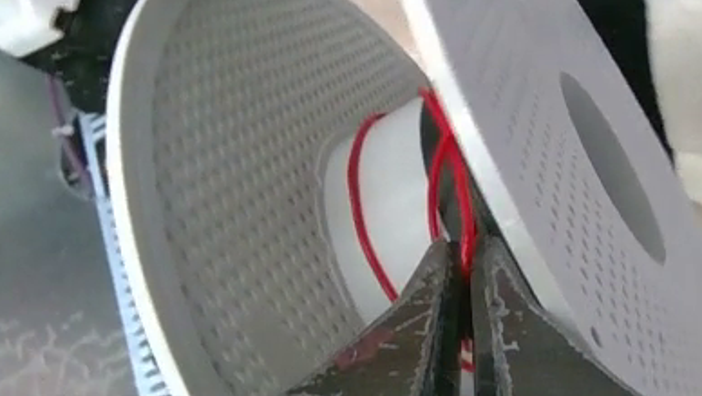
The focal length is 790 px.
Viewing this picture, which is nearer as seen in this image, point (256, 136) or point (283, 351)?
point (283, 351)

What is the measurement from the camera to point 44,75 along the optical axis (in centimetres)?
69.3

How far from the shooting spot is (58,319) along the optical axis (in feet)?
1.976

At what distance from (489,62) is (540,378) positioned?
0.225 feet

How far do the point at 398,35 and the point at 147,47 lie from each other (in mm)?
413

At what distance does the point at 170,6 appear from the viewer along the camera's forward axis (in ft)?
0.620

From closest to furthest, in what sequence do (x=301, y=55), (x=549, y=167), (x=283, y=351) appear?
(x=549, y=167), (x=283, y=351), (x=301, y=55)

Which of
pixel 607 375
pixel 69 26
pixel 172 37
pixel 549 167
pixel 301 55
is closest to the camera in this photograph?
pixel 607 375

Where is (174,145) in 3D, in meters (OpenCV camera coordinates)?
(-0.036, -0.011, 0.173)

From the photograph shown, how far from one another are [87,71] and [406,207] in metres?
0.368

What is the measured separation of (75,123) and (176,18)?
0.500m

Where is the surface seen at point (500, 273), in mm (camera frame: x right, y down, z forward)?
(23, 12, 119)

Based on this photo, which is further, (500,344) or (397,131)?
(397,131)

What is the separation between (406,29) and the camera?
1.871 feet

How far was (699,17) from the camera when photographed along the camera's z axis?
326 mm

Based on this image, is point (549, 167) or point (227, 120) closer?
point (549, 167)

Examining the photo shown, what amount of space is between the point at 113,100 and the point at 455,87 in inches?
3.11

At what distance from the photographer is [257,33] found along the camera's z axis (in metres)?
0.211

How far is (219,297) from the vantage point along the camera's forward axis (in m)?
0.156

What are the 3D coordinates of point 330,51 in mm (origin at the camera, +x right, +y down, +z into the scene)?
(-5, -43, 232)

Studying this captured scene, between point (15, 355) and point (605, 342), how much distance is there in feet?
1.843

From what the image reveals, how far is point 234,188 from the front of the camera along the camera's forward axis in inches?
7.10

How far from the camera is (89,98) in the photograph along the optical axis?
532mm
